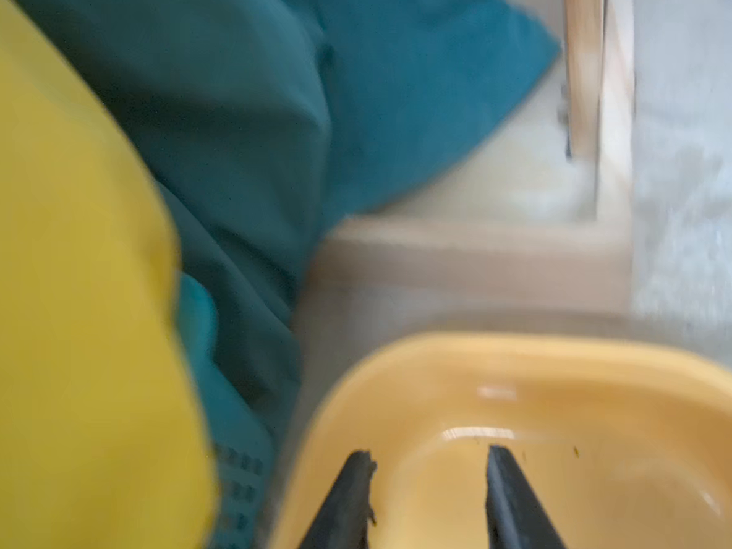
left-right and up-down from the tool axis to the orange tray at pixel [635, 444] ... 0.084 m right / 0.057 m down.
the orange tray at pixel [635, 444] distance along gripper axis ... 0.053 m.
